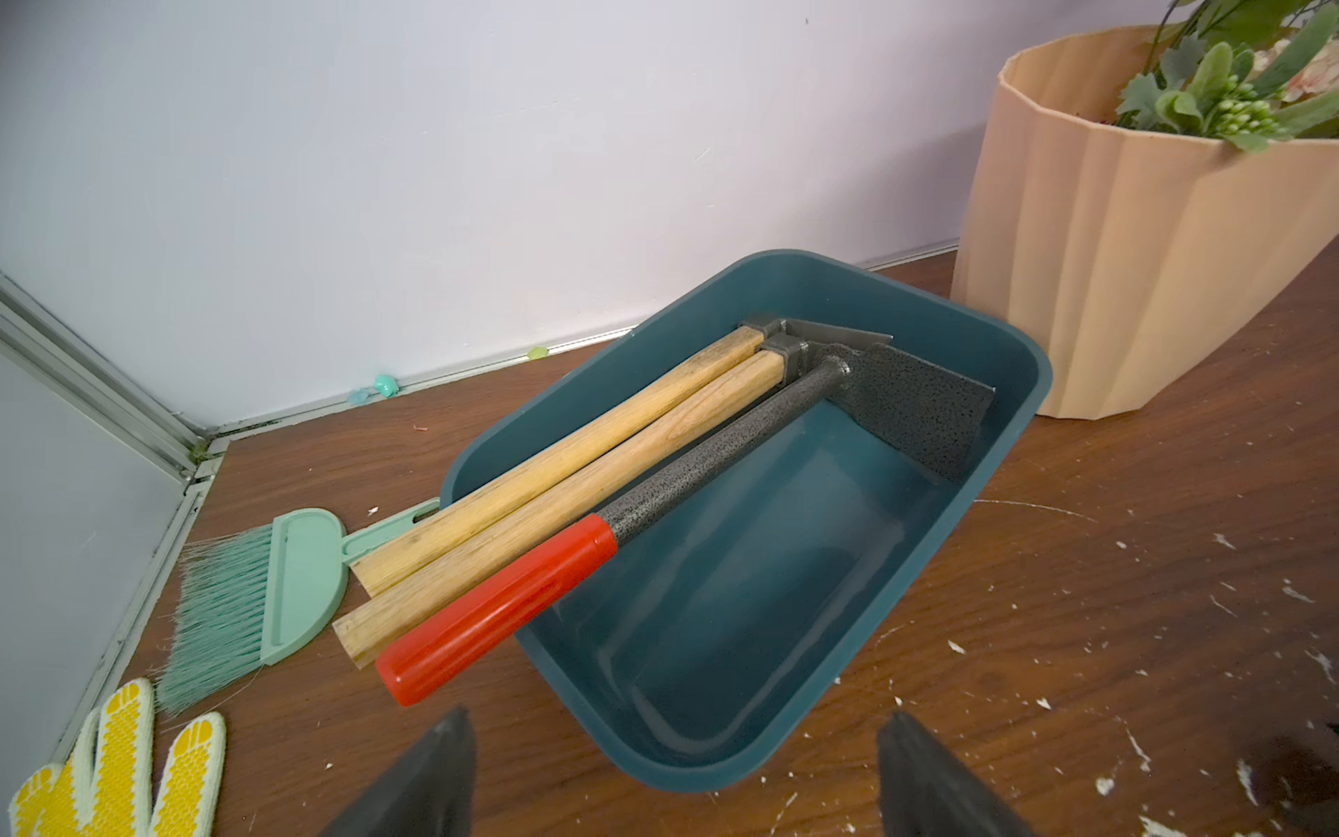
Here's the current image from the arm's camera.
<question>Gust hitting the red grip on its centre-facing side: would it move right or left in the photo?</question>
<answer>Left</answer>
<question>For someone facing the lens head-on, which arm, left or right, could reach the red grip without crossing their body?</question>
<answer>Right</answer>
